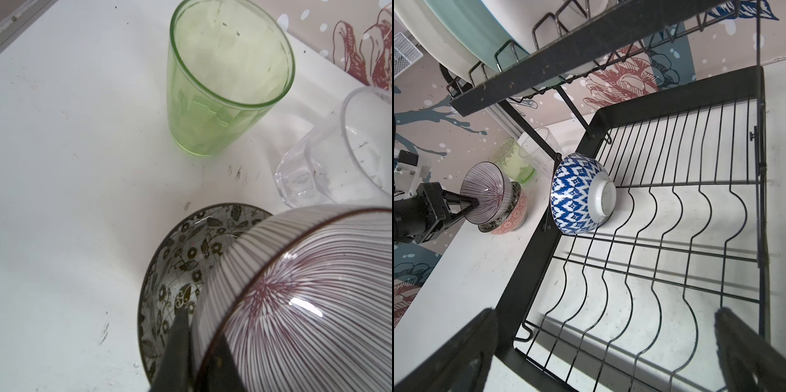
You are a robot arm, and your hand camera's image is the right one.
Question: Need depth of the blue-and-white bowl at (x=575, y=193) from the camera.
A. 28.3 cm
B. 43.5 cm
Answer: A

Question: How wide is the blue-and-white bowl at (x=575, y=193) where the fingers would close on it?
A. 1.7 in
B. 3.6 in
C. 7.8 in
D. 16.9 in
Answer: B

